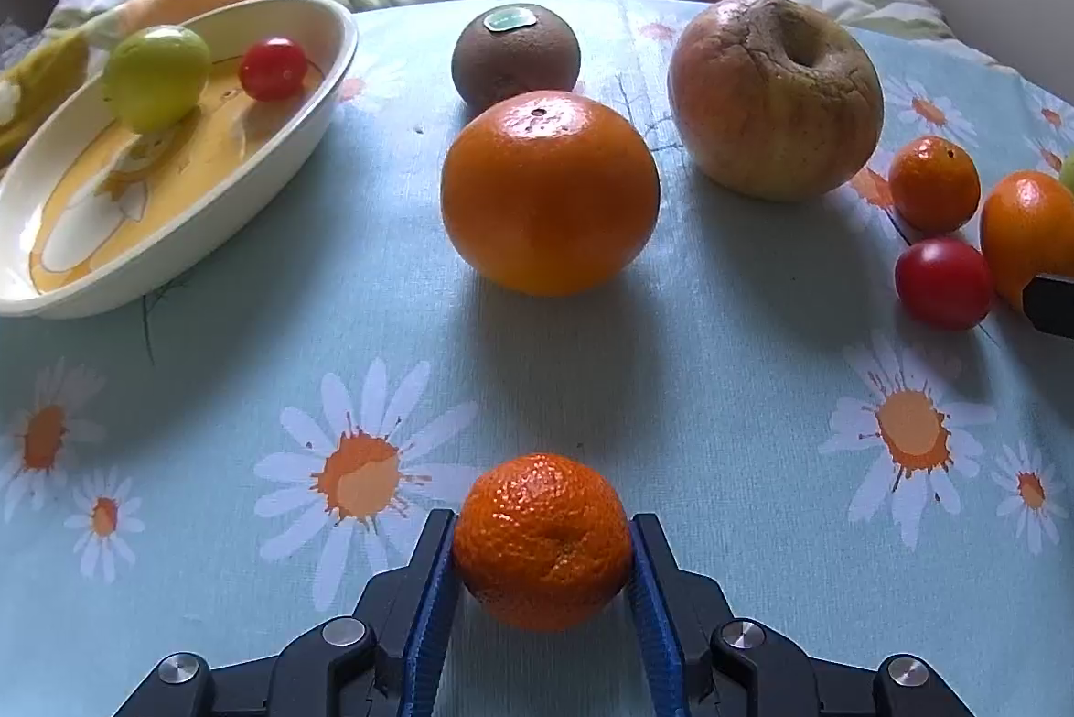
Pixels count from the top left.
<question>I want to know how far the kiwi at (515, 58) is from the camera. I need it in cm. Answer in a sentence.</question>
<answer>That's 17.5 centimeters.</answer>
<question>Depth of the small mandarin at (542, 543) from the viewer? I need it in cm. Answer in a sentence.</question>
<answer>That's 9.9 centimeters.</answer>
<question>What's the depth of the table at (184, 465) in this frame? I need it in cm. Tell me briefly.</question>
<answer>Estimated at 13.8 centimeters.</answer>
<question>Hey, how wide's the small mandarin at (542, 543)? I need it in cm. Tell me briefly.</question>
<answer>3.4 centimeters</answer>
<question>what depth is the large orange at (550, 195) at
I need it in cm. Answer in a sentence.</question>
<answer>That's 12.3 centimeters.</answer>
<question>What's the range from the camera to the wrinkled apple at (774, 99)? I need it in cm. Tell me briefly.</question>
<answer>Somewhere near 13.2 centimeters.</answer>
